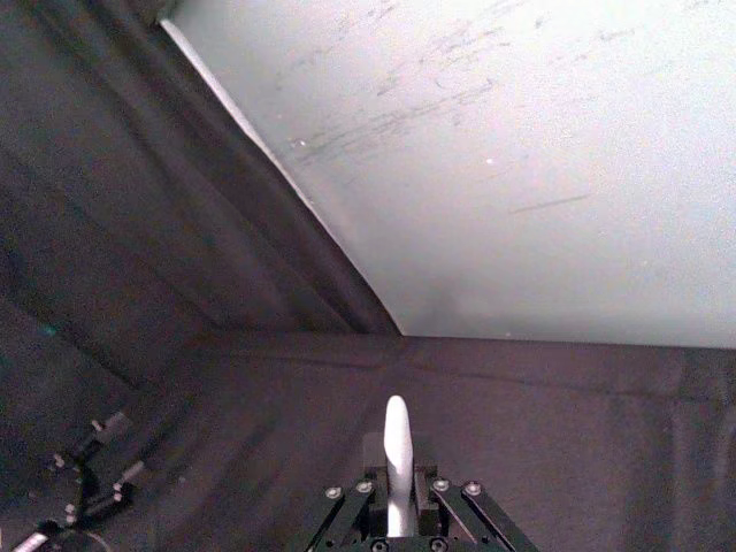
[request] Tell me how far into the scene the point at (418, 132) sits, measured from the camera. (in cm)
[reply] Maybe 68.3 centimeters.
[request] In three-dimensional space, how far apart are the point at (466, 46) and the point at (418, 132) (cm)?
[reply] Straight line: 15.1 centimeters.
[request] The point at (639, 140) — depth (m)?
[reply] Roughly 0.527 meters.
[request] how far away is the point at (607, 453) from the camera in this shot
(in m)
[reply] 0.288 meters.
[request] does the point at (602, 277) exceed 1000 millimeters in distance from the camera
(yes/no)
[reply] No
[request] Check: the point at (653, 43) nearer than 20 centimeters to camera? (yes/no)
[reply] No
